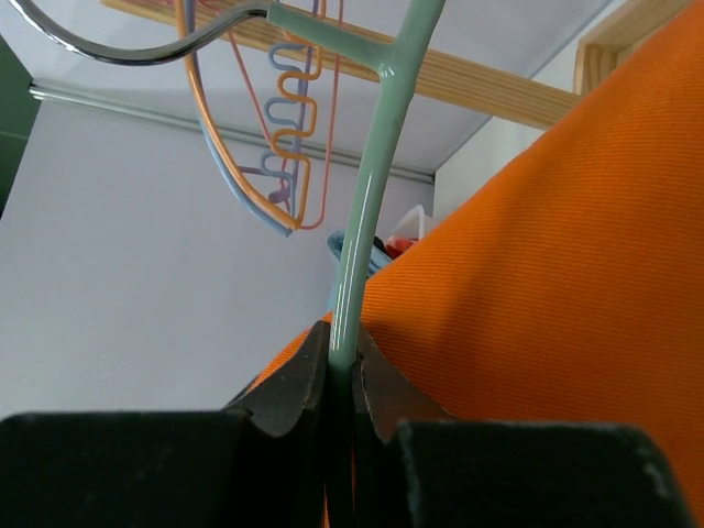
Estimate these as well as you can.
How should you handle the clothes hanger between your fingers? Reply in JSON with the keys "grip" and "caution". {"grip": "hold it firmly enough that the smooth, thin bar does not slip or twist", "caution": "move slowly so the hook does not catch on the other hangers"}
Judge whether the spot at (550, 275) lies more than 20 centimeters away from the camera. no
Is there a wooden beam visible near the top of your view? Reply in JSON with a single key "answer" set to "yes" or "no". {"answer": "yes"}
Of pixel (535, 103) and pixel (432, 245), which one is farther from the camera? pixel (535, 103)
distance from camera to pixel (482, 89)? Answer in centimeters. 46.4 centimeters
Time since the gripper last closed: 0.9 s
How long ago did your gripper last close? 0.9 s ago
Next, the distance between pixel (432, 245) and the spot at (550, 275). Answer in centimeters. 3.7 centimeters
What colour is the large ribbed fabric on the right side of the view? Bright orange
